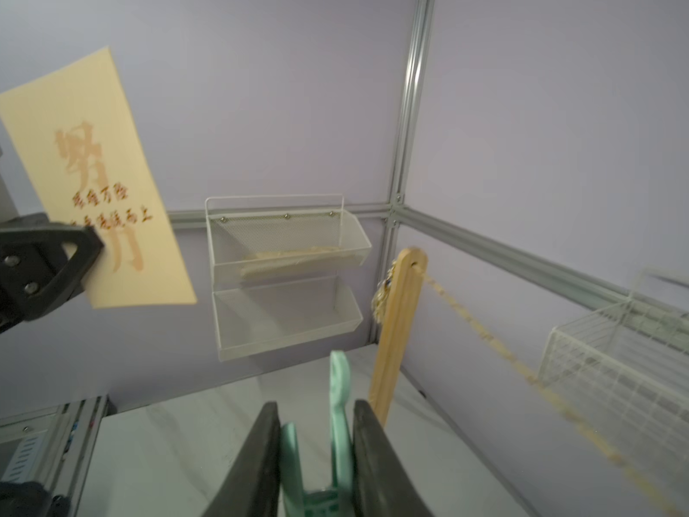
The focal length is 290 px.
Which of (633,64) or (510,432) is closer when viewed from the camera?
(633,64)

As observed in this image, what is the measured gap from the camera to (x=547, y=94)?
48.4 cm

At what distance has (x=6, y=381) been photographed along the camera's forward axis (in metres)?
0.52

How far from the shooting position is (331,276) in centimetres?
76.2

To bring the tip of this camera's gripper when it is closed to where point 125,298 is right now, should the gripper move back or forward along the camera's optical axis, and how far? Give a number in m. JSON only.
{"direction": "forward", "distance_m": 0.106}

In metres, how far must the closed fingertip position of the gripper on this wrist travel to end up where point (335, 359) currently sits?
0.02

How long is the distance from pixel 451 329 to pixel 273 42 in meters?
0.68

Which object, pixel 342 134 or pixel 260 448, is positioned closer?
pixel 260 448

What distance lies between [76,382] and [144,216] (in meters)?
0.67

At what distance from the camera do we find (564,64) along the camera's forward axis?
461mm

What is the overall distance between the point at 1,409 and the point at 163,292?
2.364ft

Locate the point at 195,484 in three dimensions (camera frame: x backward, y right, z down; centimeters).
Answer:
(-49.8, -26.8, 37.6)

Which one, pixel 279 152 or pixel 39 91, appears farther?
pixel 279 152

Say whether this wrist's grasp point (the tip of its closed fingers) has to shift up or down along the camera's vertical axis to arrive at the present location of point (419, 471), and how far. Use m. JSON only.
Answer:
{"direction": "down", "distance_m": 0.334}

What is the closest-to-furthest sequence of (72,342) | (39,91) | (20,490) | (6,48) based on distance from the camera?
(39,91)
(20,490)
(6,48)
(72,342)

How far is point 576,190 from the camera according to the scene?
0.47 metres

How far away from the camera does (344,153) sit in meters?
0.70

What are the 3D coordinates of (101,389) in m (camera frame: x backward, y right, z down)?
(-0.610, -0.558, 0.280)

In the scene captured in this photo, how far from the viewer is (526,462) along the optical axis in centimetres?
58.1

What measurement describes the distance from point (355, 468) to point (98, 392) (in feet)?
2.65

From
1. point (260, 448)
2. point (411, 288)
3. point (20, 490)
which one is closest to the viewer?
point (260, 448)

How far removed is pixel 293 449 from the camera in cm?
8.2

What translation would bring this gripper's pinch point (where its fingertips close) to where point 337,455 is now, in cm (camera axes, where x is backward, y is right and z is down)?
(1.2, 0.8, 0.4)

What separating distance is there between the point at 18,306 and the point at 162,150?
16.05 inches

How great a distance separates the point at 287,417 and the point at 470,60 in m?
0.79

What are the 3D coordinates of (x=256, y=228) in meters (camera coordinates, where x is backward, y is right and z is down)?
(-0.628, -0.199, -0.064)

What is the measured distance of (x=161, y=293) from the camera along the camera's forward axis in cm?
19.5
